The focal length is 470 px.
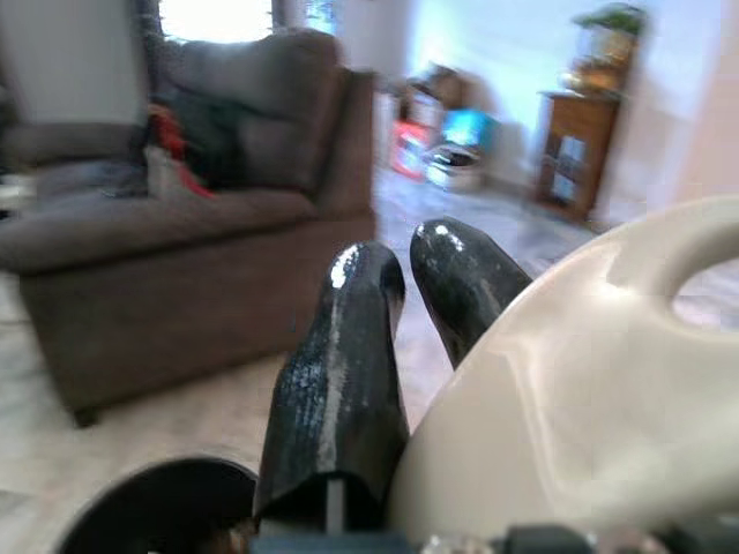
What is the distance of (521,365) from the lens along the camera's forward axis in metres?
0.088

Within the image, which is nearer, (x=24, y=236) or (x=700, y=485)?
(x=700, y=485)

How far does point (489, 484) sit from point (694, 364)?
0.121 feet

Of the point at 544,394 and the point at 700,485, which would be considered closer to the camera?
the point at 700,485

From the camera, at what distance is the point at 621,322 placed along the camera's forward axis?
3.17 inches

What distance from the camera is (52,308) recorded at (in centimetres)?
92.5

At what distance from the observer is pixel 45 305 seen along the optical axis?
3.019 feet

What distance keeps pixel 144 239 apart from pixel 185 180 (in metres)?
0.172

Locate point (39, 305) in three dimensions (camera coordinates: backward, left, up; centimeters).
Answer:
(-91.7, 65.1, -7.1)

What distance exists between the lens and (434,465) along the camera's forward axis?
0.087 meters

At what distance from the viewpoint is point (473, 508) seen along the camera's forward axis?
0.078 m

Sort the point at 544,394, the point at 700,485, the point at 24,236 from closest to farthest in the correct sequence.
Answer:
the point at 700,485, the point at 544,394, the point at 24,236

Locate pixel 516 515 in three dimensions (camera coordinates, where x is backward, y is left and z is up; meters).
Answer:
(-0.073, -0.023, -0.039)

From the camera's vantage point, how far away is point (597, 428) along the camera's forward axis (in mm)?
72

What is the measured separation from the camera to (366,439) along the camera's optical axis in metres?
0.097

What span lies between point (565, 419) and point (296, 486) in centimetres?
5.0

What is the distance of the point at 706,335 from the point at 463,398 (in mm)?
43

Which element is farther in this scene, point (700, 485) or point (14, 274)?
point (14, 274)

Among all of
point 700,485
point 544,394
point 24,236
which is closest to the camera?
point 700,485

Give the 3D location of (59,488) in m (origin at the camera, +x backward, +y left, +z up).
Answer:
(-0.968, 0.645, -0.456)

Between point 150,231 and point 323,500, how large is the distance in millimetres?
986

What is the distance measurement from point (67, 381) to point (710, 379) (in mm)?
1201

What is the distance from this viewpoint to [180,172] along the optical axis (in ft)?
3.404
